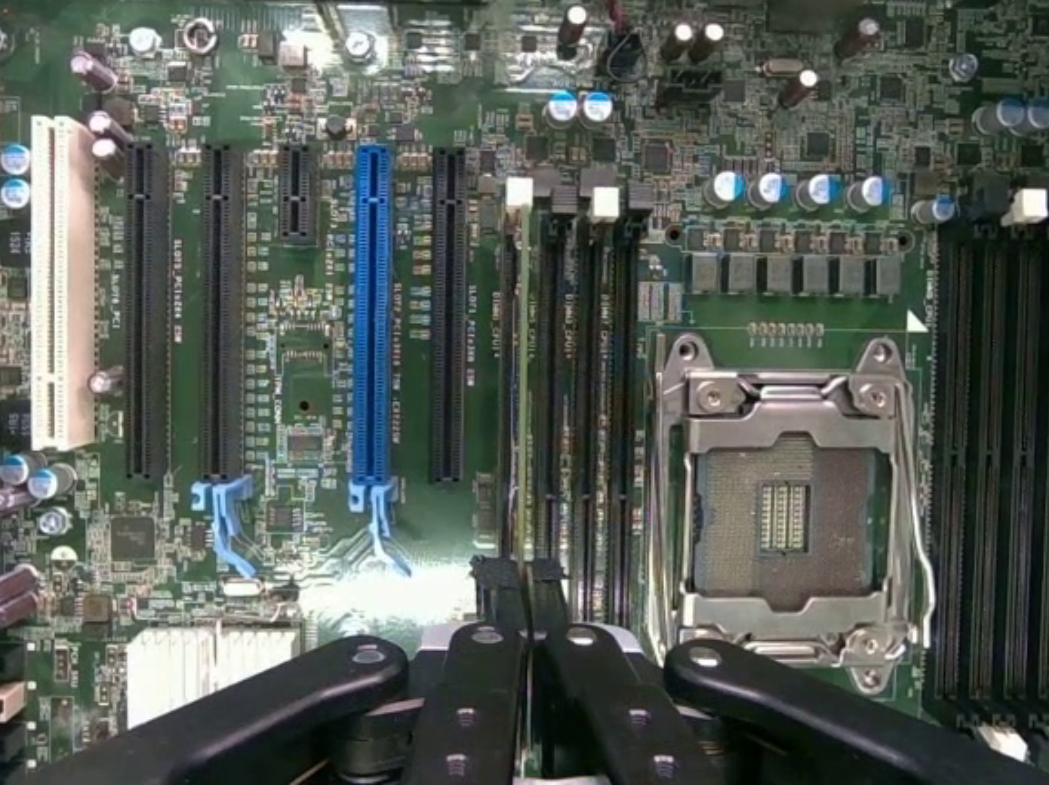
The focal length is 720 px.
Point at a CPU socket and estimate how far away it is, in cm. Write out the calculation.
Position in the image: (784, 511)
Edge pixels: (646, 508), (918, 518)
Apparent span = √((918 − 646)² + (518 − 508)²) = 272 px
Actual span ≈ 7.9 cm
Depth = focal length × actual span / apparent span = 720 × 7.9 / 272 = 20.9 cm
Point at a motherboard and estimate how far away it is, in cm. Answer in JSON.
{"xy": [368, 302], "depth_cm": 19.4}
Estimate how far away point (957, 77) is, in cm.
20.4
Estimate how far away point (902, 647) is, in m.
0.203
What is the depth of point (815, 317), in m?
0.204
